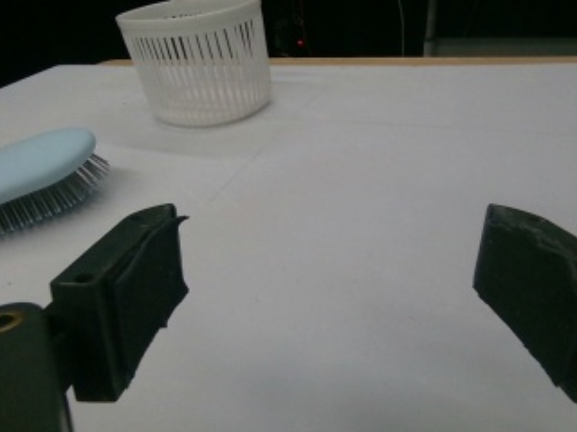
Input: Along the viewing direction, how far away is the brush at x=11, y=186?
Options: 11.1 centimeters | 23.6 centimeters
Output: 23.6 centimeters
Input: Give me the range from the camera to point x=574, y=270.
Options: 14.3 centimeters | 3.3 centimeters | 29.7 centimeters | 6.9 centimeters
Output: 6.9 centimeters
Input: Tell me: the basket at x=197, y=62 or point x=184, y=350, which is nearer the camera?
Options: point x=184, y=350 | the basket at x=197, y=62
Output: point x=184, y=350
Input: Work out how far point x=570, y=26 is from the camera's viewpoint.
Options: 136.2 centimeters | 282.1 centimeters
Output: 136.2 centimeters
